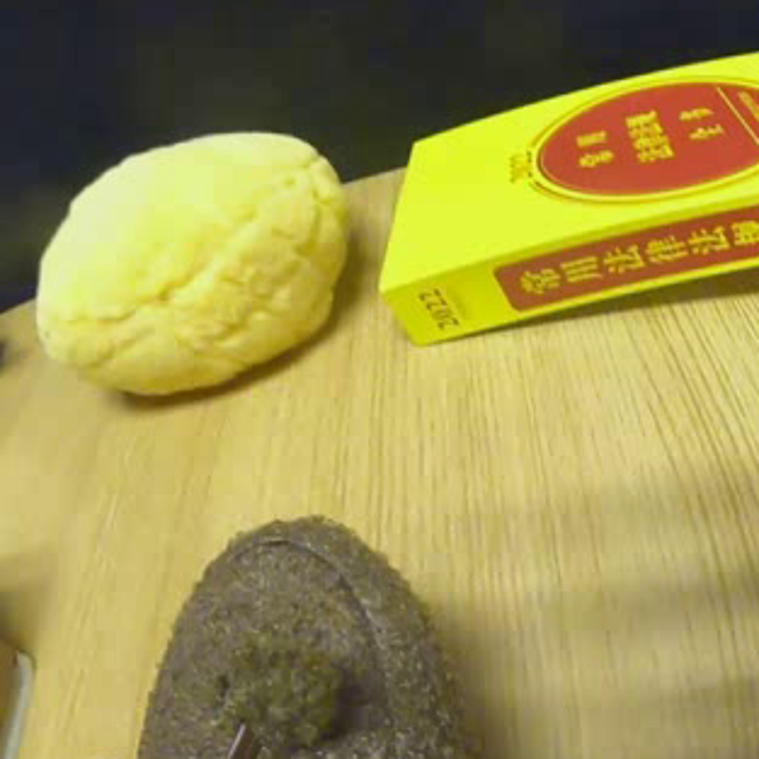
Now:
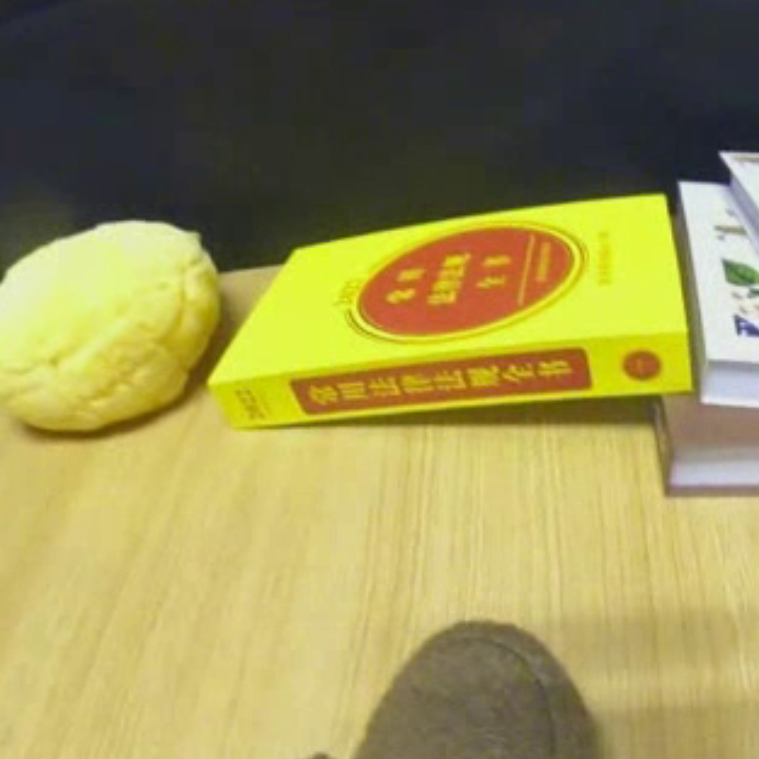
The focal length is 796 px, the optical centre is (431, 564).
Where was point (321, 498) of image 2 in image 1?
[580, 407]
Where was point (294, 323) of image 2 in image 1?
[469, 209]
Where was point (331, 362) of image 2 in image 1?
[548, 238]
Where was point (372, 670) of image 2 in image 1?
[753, 608]
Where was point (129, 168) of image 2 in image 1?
[160, 109]
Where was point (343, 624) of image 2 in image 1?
[692, 559]
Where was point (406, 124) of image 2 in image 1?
[493, 1]
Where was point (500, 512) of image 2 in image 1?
out of view
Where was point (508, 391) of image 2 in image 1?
out of view
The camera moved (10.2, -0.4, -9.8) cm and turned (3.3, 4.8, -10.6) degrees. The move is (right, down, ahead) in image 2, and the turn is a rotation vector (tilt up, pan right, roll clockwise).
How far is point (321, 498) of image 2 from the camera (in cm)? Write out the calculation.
Same point in image 1: (580, 407)
Lens distortion: too large to triangulate
Depth by eye ~ 41.4 cm
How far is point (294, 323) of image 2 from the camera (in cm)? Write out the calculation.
Same point in image 1: (469, 209)
Lens distortion: too large to triangulate
Depth by eye ~ 45.9 cm
